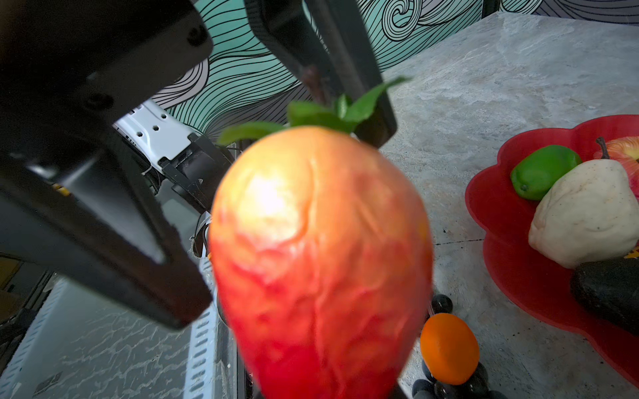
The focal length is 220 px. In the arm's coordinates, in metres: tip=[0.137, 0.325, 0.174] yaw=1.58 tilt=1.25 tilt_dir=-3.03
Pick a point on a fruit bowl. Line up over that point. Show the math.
Fruit bowl: at (529, 277)
Where the gripper would land: (380, 380)
Offset right in the picture ≈ 0.147 m
Offset up in the picture ≈ 0.058 m
Picture right, in the arm's axes = (cos(yaw), sin(yaw)) = (cos(1.58), sin(1.58)) = (-0.009, 1.000)
Picture up, in the arm's axes = (-sin(yaw), cos(yaw)) = (-1.000, -0.009)
Move = offset right × picture right + offset up × picture up = 0.147 × (-0.009, 1.000) + 0.058 × (-1.000, -0.009) = (-0.059, 0.146) m
Goal = tip + move = (0.137, 0.325) + (-0.059, 0.146) = (0.078, 0.471) m
Distance to move = √((-0.059)² + 0.146²) = 0.157 m
Lined up already (within 0.02 m)? 0.157 ≥ 0.02, so no
